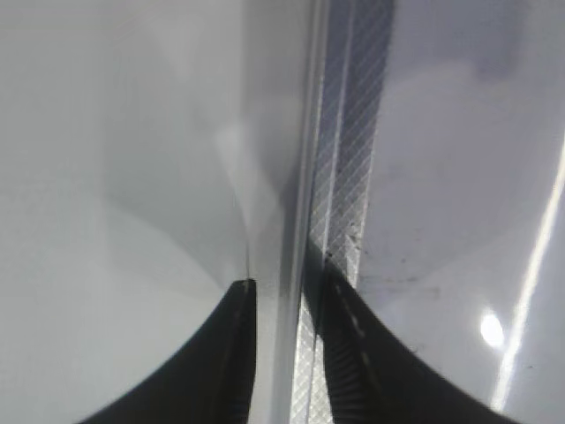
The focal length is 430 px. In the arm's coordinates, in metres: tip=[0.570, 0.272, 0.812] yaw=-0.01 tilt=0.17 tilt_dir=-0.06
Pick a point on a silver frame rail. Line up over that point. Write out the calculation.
Silver frame rail: pixel (306, 177)
Going straight down, the gripper lands at: (286, 305)
Gap right in the picture ≈ 0.006 m
Gap up in the picture ≈ 0.038 m
Picture right, in the arm's axes = (cos(yaw), sin(yaw)) = (cos(-0.01), sin(-0.01)) = (1.000, -0.010)
Picture up, in the arm's axes = (-sin(yaw), cos(yaw)) = (0.010, 1.000)
Move = gap right · picture right + gap up · picture up = 0.006 · (1.000, -0.010) + 0.038 · (0.010, 1.000) = (0.006, 0.038) m
Target = tip + move = (0.570, 0.272) + (0.006, 0.038) = (0.576, 0.310) m
Length of the move = √(0.006² + 0.038²) = 0.038 m
Already lined up (within 0.02 m)? 0.038 ≥ 0.02, so no
